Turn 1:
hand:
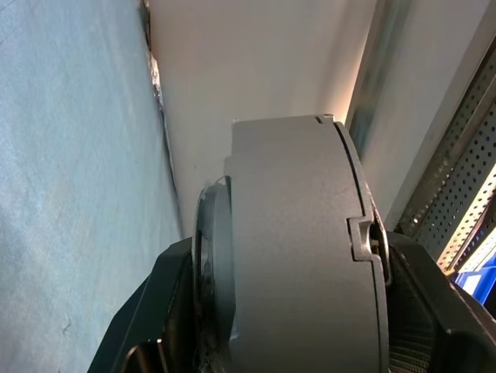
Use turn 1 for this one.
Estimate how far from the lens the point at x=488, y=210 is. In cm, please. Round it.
Approximately 82 cm.
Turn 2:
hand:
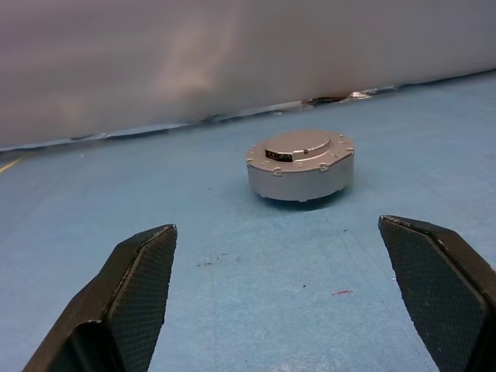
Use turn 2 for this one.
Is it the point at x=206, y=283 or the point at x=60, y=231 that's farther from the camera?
The point at x=60, y=231, by depth.
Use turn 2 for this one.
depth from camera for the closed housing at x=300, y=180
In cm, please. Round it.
25 cm from the camera.
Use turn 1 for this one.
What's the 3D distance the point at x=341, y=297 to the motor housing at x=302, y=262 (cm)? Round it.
roughly 1 cm
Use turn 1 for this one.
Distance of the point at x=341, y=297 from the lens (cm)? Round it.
Looks like 7 cm.
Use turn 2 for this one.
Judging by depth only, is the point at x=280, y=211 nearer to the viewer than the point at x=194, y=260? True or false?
False
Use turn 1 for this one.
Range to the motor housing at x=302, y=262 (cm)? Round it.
7 cm from the camera.
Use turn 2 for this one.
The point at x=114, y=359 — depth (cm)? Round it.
Around 6 cm.
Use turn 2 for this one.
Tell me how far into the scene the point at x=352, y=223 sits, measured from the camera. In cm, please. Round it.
Roughly 23 cm.
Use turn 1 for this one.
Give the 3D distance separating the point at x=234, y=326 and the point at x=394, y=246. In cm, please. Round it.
roughly 4 cm
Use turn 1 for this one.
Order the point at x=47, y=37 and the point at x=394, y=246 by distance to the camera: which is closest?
It looks like the point at x=394, y=246 is nearer.
